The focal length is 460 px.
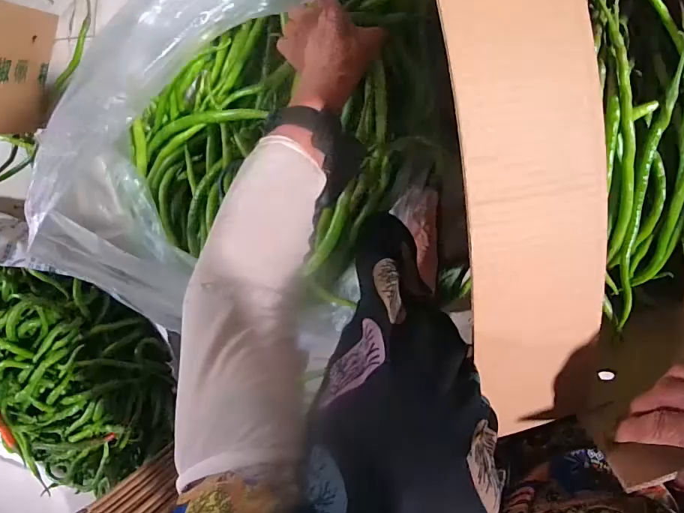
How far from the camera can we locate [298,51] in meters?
0.420

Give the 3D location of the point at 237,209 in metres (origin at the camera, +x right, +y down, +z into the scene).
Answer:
(-0.071, -0.032, 0.307)

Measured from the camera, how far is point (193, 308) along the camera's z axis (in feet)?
0.925

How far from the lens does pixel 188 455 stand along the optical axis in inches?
8.91

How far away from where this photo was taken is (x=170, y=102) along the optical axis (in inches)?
20.78

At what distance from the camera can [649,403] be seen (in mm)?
249

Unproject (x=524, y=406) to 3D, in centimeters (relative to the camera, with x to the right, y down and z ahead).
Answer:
(13.1, 10.7, 29.9)

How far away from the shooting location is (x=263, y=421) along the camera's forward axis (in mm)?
230

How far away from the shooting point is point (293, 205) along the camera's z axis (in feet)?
1.060

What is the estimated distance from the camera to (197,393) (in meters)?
0.248

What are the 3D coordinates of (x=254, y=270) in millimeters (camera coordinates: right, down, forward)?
(-58, 9, 301)

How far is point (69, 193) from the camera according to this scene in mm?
579
